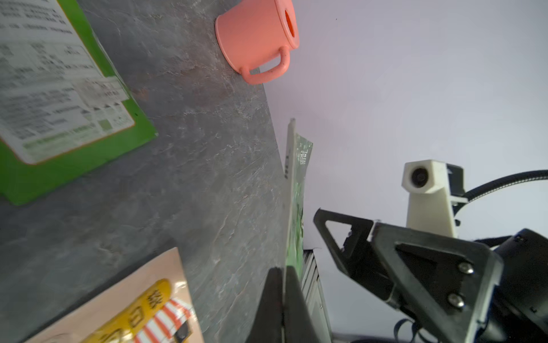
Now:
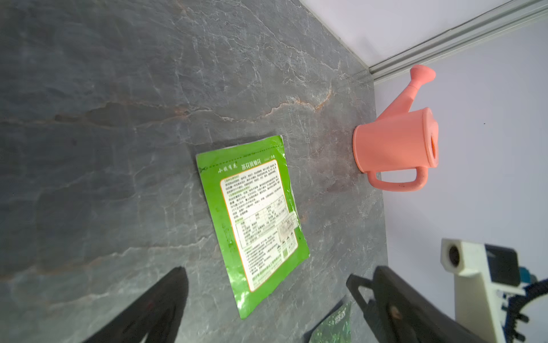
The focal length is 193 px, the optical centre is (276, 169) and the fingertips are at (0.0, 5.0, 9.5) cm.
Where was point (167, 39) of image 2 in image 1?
out of view
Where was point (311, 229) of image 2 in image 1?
[161, 111]
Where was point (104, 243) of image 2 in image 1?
out of view
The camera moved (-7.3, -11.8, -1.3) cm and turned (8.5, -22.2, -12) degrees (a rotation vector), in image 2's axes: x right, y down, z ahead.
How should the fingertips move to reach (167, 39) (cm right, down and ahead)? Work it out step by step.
In image 1: out of view, so can't triangulate
Depth by eye ≈ 15.6 cm
Right of the camera ≈ -8.9 cm
Down from the camera ≈ -9.9 cm
From the fingertips = (right, down, depth) - fingertips = (-8.9, -9.9, 15.6) - (0.0, 5.0, 9.5) = (-8.9, -14.9, 6.1) cm
Between the fingers? no
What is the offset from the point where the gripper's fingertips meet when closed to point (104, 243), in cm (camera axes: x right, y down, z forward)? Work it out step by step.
In image 1: out of view, so can't triangulate
Depth by eye ≈ 12.0 cm
Right of the camera ≈ -10.8 cm
Down from the camera ≈ 4.4 cm
From the fingertips = (right, down, depth) - fingertips = (-10.8, 4.4, 12.0) - (0.0, 5.0, 9.5) = (-10.8, -0.6, 2.5) cm
Between the fingers? no
